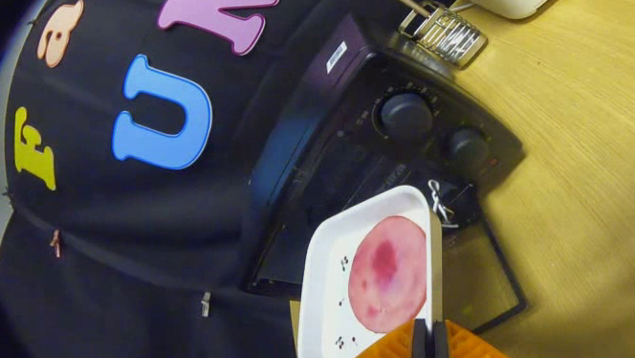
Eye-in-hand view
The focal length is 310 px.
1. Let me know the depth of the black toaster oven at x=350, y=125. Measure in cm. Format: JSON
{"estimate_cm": 21.4}
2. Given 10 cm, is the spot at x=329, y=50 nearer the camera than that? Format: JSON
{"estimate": false}
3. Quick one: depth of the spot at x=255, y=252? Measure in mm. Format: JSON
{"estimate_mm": 310}
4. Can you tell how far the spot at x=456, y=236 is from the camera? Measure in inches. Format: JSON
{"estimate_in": 12.0}
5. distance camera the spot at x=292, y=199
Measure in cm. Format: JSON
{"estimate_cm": 26.1}
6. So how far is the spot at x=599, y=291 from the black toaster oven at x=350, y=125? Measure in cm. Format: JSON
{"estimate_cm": 23.1}
